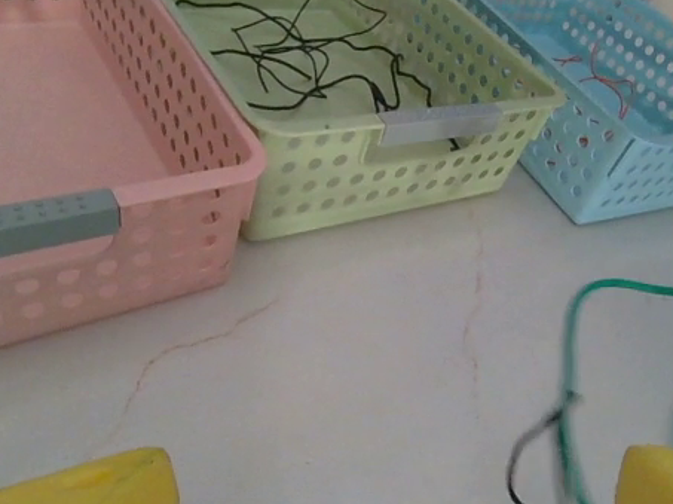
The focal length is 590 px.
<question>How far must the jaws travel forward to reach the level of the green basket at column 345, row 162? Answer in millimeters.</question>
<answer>219 mm</answer>
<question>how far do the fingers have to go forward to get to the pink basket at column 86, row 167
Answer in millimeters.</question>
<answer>243 mm</answer>
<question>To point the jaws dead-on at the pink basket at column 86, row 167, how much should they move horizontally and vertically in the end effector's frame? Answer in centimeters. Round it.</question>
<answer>17 cm to the left; 2 cm down</answer>
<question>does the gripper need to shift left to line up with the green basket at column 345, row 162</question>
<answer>yes</answer>
